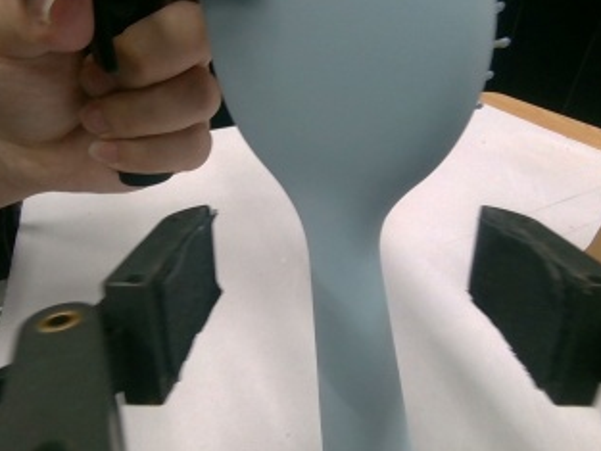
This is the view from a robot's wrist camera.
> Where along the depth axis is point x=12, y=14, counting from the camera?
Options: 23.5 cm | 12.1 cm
12.1 cm
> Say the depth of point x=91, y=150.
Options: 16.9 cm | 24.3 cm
16.9 cm
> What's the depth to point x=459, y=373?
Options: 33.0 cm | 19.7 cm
19.7 cm
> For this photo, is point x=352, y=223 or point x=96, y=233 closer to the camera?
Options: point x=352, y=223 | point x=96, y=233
point x=352, y=223
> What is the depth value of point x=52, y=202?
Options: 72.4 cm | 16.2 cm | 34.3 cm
34.3 cm
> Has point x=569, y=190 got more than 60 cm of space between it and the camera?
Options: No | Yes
No
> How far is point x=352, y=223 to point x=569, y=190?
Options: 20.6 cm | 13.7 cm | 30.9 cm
30.9 cm
